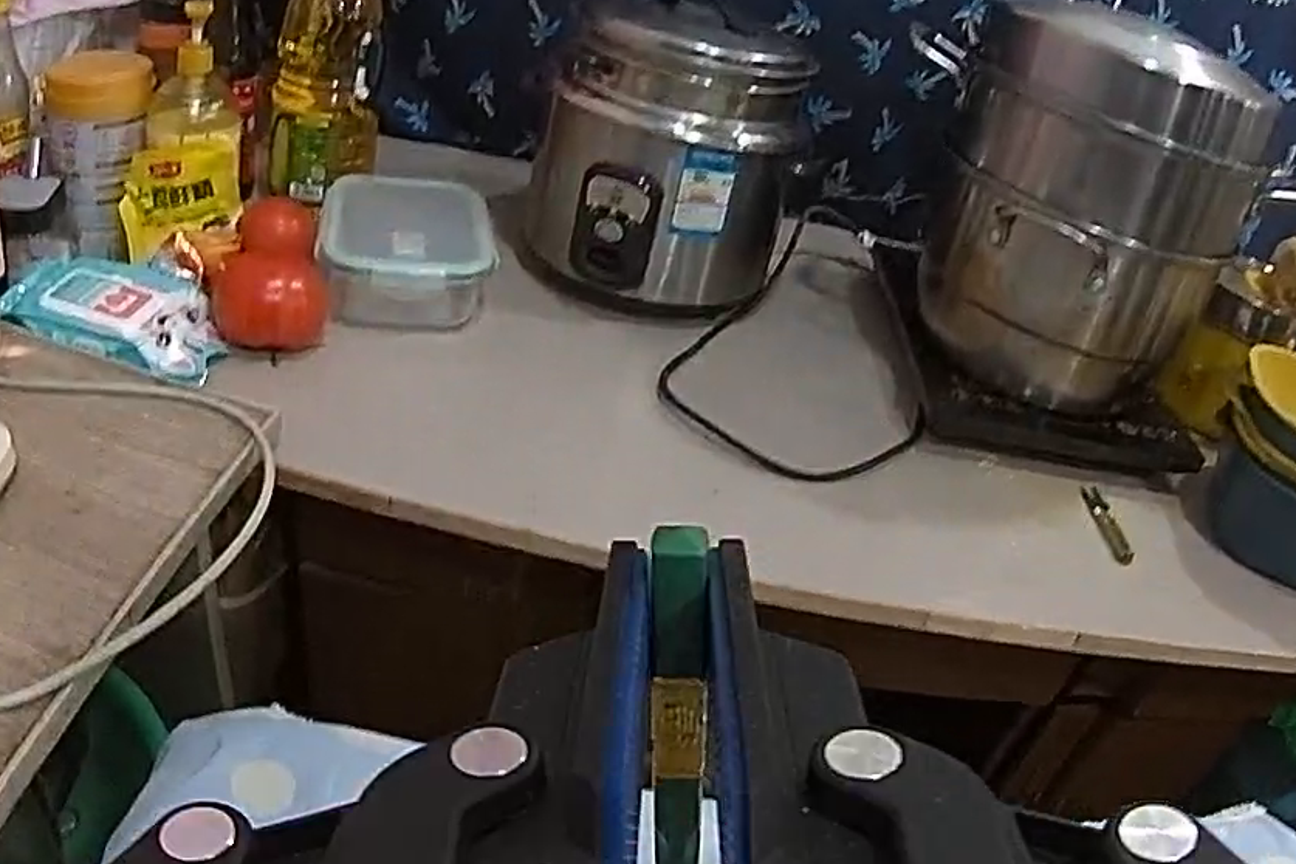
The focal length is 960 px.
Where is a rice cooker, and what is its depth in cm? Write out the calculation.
Position in the image: (661, 149)
Endpoints: (545, 129), (790, 190)
Size in pixels = √((790 − 545)² + (190 − 129)²) = 252 px
Actual size ≈ 22.5 cm
Depth = focal length × actual size ÷ size in pixels = 960 × 22.5 ÷ 252 = 85.7 cm
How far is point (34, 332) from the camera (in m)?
0.589
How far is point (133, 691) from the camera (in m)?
0.597
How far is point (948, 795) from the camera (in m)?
0.071
